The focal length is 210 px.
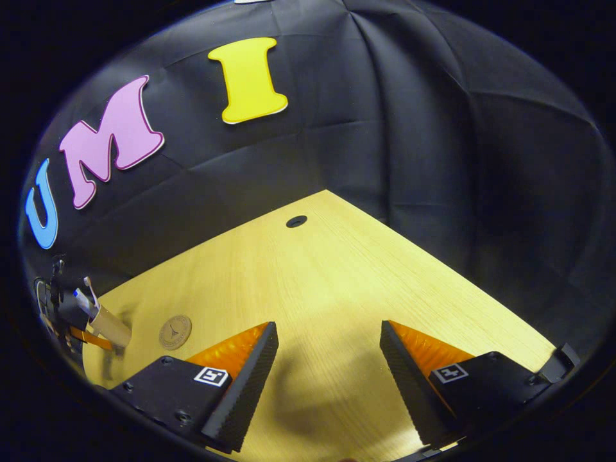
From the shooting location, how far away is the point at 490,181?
1.056ft

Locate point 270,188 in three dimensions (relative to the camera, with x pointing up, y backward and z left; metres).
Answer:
(0.134, -0.566, 0.106)

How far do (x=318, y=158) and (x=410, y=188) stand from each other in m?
0.278

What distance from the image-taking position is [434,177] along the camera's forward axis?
444mm

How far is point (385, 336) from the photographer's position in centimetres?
12.2

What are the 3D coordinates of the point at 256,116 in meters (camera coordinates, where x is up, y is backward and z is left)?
(0.327, -0.436, 0.134)

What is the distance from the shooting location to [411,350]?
3.49 inches

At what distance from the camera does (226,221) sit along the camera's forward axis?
0.572 meters

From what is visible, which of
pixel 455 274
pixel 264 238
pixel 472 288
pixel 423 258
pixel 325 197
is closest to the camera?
pixel 472 288

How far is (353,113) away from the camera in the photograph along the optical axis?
0.481m

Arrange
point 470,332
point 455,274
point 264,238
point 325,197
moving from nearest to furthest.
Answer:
point 470,332, point 455,274, point 264,238, point 325,197

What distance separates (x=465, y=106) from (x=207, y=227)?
773mm

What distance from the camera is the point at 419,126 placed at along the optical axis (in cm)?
39.5

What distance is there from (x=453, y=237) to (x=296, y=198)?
480 millimetres

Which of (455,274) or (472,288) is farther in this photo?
(455,274)

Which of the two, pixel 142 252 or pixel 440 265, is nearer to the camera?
pixel 440 265

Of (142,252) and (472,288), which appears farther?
(142,252)

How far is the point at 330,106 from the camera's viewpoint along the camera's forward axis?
47.2cm

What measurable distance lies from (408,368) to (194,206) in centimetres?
59.0

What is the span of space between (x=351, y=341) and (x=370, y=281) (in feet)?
0.334

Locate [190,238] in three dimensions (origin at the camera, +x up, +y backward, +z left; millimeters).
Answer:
(-23, -555, 357)

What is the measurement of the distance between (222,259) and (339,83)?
23.79 inches

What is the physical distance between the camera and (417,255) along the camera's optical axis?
0.916 ft
